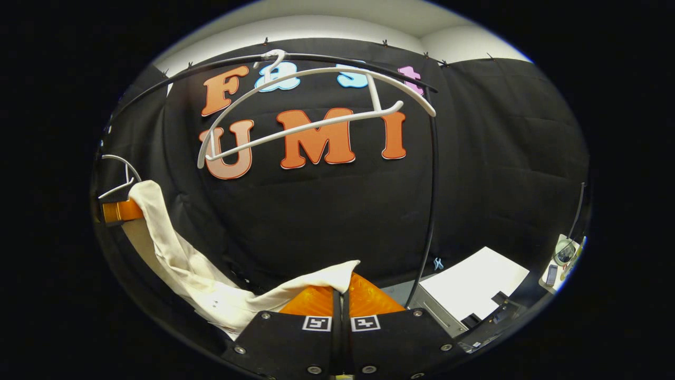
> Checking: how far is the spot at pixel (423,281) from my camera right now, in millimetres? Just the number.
568
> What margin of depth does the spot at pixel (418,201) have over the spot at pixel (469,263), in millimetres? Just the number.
406
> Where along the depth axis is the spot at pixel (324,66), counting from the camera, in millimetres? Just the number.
653
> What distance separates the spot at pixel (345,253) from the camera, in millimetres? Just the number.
1016
